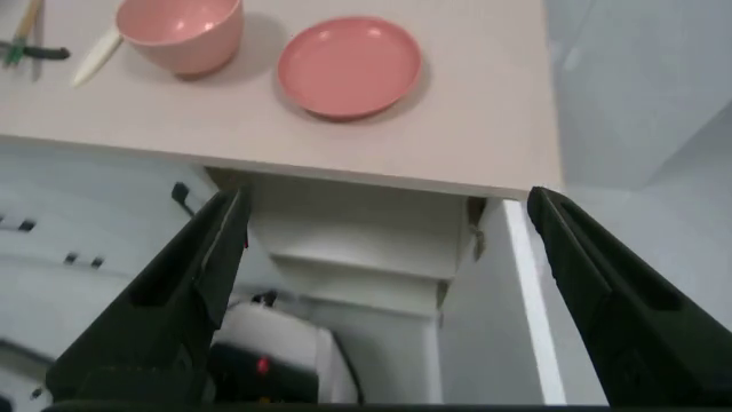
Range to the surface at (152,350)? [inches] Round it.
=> Looks like 3 inches.
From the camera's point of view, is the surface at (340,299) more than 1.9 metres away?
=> nope
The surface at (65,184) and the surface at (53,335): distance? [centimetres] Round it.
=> My estimate is 84 centimetres.
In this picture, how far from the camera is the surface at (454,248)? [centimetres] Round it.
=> Somewhere near 74 centimetres.
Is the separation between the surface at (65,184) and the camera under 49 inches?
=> yep
